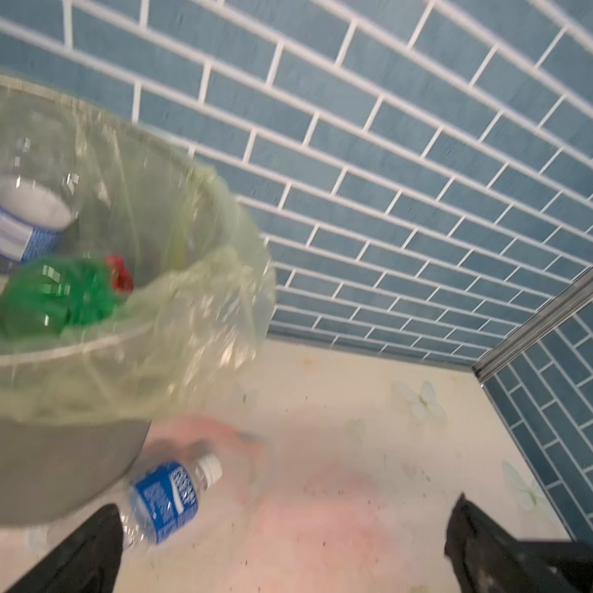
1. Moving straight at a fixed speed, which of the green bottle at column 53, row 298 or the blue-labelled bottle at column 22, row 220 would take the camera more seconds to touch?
the blue-labelled bottle
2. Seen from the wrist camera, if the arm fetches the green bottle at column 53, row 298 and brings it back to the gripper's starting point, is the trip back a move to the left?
no
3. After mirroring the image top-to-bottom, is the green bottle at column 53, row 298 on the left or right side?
left
